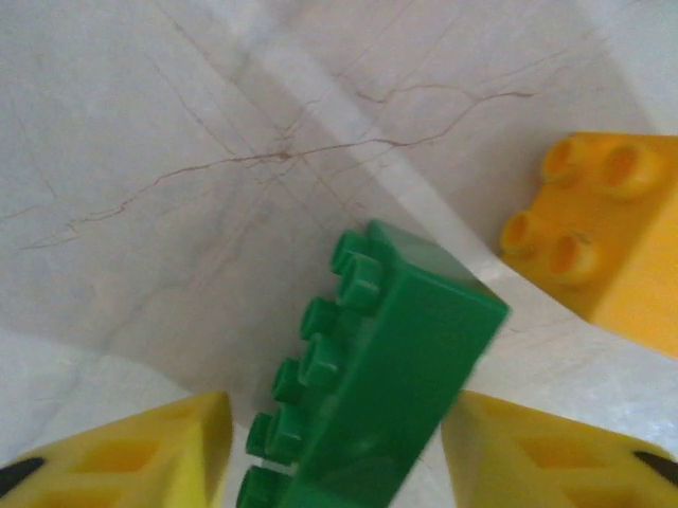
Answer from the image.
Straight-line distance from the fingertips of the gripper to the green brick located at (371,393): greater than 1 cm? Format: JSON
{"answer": true}
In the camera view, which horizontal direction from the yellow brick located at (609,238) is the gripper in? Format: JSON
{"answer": "left"}
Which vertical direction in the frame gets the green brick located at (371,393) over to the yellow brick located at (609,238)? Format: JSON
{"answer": "up"}
